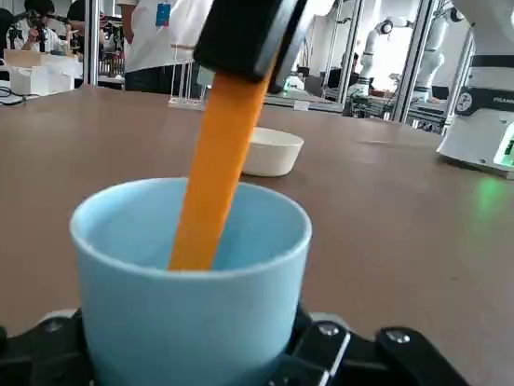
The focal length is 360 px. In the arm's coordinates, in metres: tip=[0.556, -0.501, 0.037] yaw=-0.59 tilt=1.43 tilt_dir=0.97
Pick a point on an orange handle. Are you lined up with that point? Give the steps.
Orange handle: pixel (218, 172)
Going straight down, the gripper lands at: (191, 362)
Gap right in the picture ≈ 0.003 m
Gap up in the picture ≈ -0.031 m (measured in the arm's xy plane; from this camera angle, the point appears above the landing spot)
Picture right, in the arm's axes = (cos(yaw), sin(yaw)) = (cos(-0.59), sin(-0.59)) = (0.831, -0.556)
Picture up, in the arm's axes = (-sin(yaw), cos(yaw)) = (0.556, 0.831)
Move = gap right × picture right + gap up × picture up = 0.003 × (0.831, -0.556) + (-0.031) × (0.556, 0.831) = (-0.015, -0.027) m
New position = tip + move = (0.556, -0.501) + (-0.015, -0.027) = (0.541, -0.528) m
Length of the move = √((-0.015)² + (-0.027)²) = 0.031 m
Lined up (within 0.02 m)? 0.031 ≥ 0.02, so no
